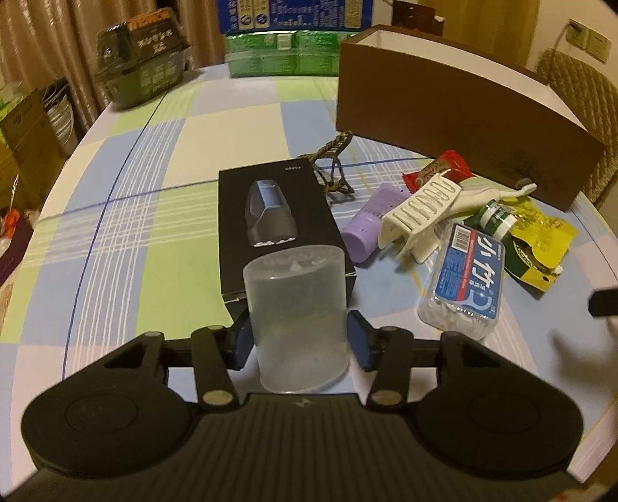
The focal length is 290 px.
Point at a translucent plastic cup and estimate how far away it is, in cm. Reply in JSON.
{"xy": [297, 312], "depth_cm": 12.6}
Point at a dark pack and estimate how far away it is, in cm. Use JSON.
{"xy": [147, 58], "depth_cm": 37.0}
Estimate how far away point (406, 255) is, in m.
0.224
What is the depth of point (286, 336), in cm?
12.7
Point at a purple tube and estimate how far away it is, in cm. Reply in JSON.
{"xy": [367, 223], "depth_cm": 20.8}
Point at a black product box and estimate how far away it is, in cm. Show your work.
Location: (270, 208)
Edge pixels: (219, 246), (337, 228)
Apparent size = sqrt((337 - 219)^2 + (246 - 228)^2) = 119 px
Physical size: about 7.7 cm
Distance = focal length * physical size / apparent size = 290 * 7.7 / 119 = 18.8 cm
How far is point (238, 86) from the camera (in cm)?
45.2
